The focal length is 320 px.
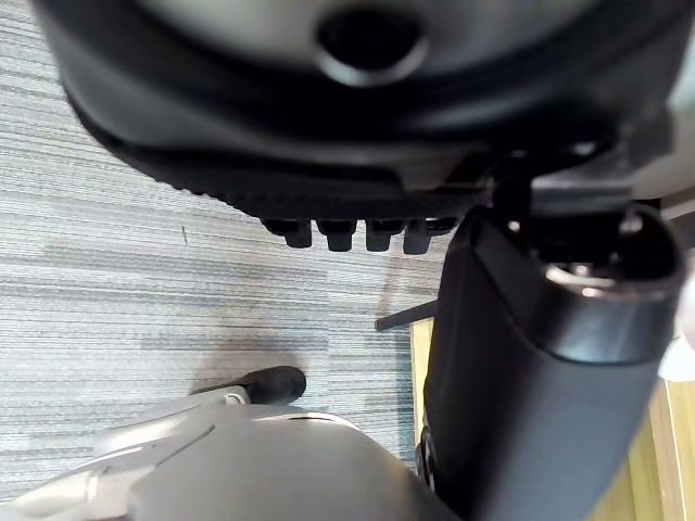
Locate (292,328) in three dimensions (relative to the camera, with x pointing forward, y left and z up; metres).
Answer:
(0.530, 0.110, -0.083)

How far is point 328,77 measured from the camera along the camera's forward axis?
42mm

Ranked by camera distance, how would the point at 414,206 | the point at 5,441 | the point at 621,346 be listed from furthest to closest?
the point at 5,441 > the point at 414,206 > the point at 621,346

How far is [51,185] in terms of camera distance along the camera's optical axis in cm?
45.2

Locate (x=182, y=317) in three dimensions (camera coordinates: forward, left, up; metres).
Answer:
(0.484, 0.264, -0.059)

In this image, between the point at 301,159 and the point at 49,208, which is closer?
the point at 301,159

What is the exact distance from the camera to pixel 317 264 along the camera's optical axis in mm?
559

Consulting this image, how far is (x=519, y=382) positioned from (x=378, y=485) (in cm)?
4.1

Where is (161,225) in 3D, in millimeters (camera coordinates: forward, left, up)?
(491, 300, 79)

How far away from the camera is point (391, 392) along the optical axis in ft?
1.874

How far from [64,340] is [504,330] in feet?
1.908

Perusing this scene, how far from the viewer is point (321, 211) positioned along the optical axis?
0.224ft

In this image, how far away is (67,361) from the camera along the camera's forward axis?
43.7 centimetres

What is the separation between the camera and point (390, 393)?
571 mm

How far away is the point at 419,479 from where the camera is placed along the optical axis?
70 millimetres

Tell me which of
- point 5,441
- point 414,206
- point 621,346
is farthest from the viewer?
point 5,441

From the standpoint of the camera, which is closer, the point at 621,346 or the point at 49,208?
the point at 621,346

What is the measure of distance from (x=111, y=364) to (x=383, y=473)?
1.718 feet

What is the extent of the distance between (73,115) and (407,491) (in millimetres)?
653

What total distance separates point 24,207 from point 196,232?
0.711 feet

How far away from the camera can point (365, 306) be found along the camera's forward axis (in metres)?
0.578

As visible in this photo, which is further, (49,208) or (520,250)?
(49,208)

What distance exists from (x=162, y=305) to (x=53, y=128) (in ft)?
0.971
